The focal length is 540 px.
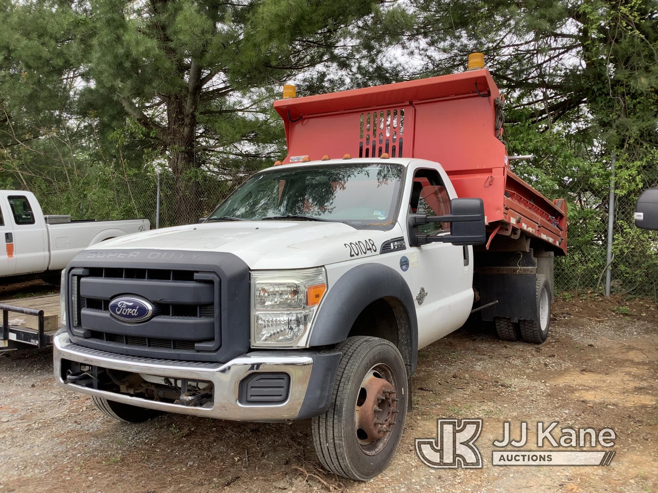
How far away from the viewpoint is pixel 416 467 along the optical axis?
3.47 metres

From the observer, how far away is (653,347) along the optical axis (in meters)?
6.64

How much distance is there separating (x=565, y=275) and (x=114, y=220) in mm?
8587

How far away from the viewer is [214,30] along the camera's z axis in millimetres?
8477

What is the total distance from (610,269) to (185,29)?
25.8 ft

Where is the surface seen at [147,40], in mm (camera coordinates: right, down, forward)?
(-2709, -3071, 8000)

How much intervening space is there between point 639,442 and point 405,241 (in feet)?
7.18

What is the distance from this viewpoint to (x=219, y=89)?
1050 cm

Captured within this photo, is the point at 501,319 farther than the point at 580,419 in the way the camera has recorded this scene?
Yes

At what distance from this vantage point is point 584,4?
796 cm

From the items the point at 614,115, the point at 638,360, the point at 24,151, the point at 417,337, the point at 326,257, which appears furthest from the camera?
the point at 24,151

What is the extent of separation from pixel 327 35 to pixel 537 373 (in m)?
6.25

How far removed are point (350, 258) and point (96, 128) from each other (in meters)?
9.98

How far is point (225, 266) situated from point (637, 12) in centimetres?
862

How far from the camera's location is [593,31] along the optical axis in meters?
8.30

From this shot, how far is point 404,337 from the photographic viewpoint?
150 inches

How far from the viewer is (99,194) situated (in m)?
12.0

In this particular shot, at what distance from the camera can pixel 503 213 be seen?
498cm

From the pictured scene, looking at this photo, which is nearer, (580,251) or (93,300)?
(93,300)

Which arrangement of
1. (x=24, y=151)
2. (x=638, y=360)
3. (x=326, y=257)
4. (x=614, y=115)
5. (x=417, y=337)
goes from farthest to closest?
(x=24, y=151)
(x=614, y=115)
(x=638, y=360)
(x=417, y=337)
(x=326, y=257)

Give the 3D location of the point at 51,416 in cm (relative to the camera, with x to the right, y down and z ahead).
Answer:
(-226, 139, 436)

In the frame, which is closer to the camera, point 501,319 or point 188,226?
point 188,226

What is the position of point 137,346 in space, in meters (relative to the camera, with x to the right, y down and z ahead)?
(-1.08, 0.56, 3.02)
